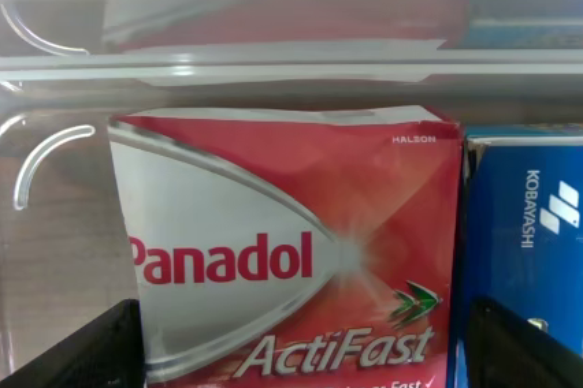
- in-plane offset from the tool axis to the red-and-white Panadol box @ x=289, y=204: Left: 1 mm and up: 28 mm.
- distance from camera to the red-and-white Panadol box: 84 mm.
